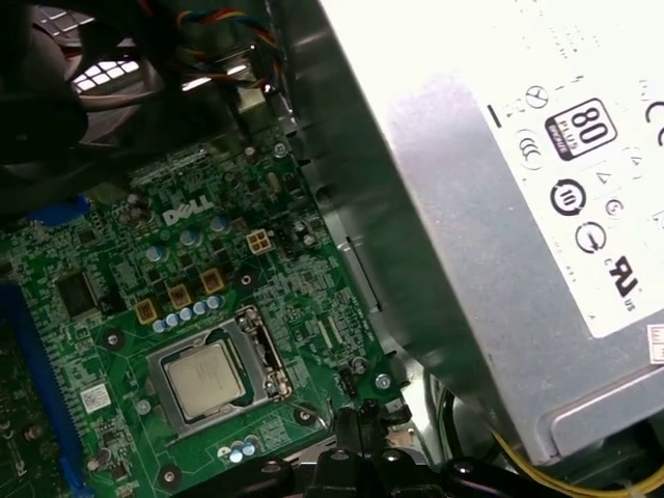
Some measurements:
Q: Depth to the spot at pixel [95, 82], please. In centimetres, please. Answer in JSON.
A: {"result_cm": 16.1}
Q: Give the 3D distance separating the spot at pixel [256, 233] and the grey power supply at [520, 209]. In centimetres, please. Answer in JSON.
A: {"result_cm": 14.7}
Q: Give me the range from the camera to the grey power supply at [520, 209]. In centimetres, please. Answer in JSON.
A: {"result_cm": 7.4}
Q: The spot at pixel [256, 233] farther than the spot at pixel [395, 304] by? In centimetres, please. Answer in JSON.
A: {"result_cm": 4.4}
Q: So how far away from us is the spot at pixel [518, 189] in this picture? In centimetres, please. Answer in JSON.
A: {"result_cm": 7.5}
